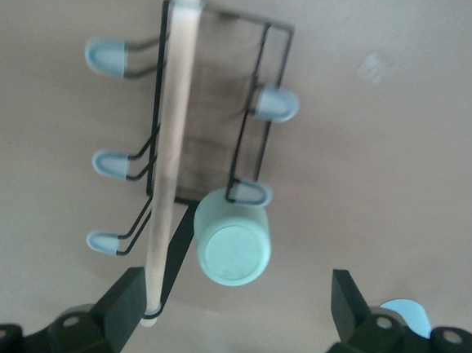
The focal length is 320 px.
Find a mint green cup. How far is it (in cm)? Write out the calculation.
Position in the image: (233, 246)
Edge pixels: (195, 242), (269, 231)
Span in the image = √((269 - 195)² + (242 - 231)²) = 75 px
Physical span ≈ 5.3 cm
Distance = focal length × physical span / span in the image = 320 × 5.3 / 75 = 22.6 cm
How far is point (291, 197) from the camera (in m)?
0.394
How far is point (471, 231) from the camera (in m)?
0.400
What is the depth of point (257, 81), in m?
0.340
